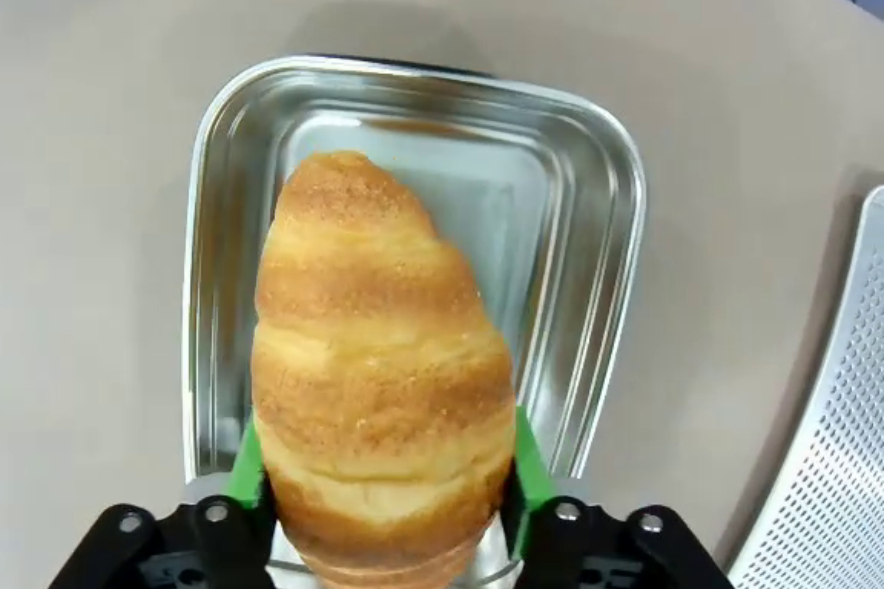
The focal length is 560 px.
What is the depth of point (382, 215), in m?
0.106
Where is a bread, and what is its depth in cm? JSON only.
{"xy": [381, 381], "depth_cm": 9.9}
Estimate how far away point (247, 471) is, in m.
0.109
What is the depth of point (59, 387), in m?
0.227
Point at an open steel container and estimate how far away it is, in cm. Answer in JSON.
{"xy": [577, 227], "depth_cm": 18.6}
